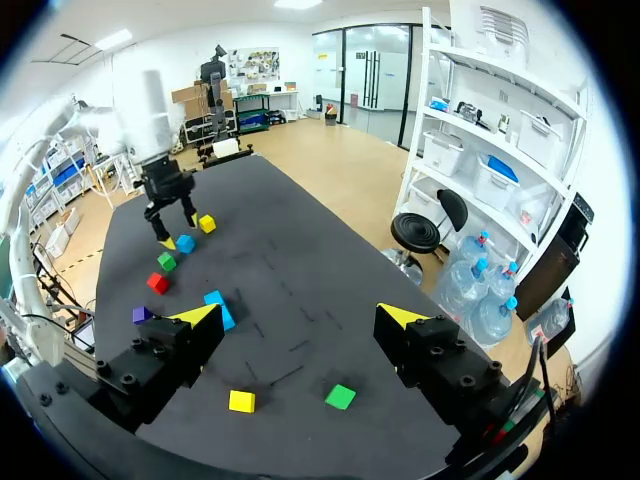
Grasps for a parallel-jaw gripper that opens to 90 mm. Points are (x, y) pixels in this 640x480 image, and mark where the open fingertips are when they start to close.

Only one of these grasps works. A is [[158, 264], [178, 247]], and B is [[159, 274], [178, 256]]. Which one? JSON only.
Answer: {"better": "B", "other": "slips"}

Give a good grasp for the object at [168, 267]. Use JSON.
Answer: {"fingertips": [[158, 273], [177, 255]]}

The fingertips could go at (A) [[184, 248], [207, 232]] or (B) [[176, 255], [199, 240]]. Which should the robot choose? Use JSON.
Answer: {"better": "B", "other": "finger_hits_object"}

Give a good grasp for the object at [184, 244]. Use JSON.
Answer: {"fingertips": [[174, 246], [199, 248]]}

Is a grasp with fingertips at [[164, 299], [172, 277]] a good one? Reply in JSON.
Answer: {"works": false, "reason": "slips"}

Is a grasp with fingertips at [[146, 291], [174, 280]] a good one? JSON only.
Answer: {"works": true}

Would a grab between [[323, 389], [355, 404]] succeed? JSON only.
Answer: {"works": true}

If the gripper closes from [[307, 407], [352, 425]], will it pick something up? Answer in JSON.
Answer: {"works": false, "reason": "misses"}

